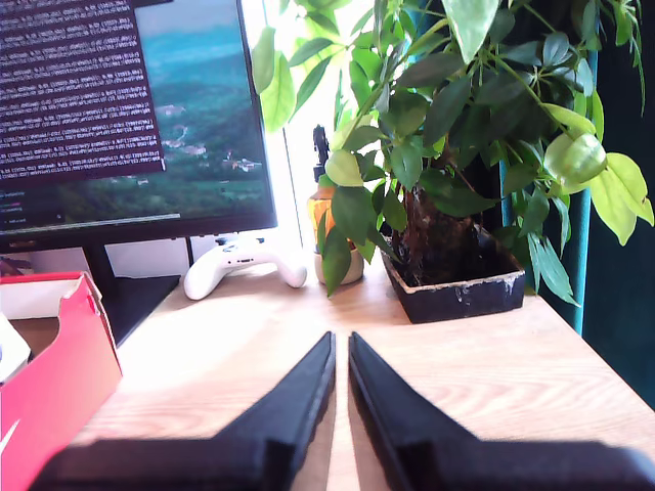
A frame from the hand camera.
Query: I need to know if the point at 172,207 is closer than 20 centimetres to the camera. Yes or no?
Result: No.
Query: Please tell me the depth of the point at 166,143 as seen from the camera. In centimetres, please. Tell me briefly.
Result: Estimated at 45.5 centimetres.
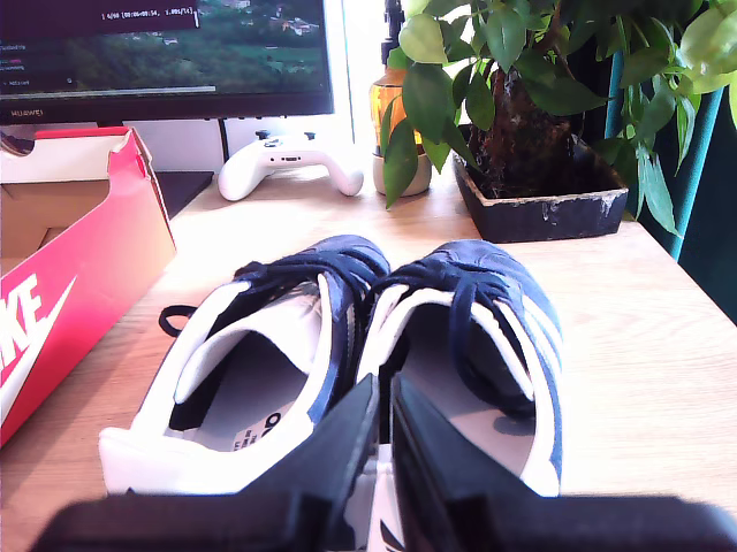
Query: I need to know if the point at 144,350 is closer than 10 centimetres to the camera. Yes or no?
Result: No.
Query: Please tell me the depth of the point at 667,198 as seen from the camera. In centimetres, please. Tell me briefly.
Result: Estimated at 49.8 centimetres.
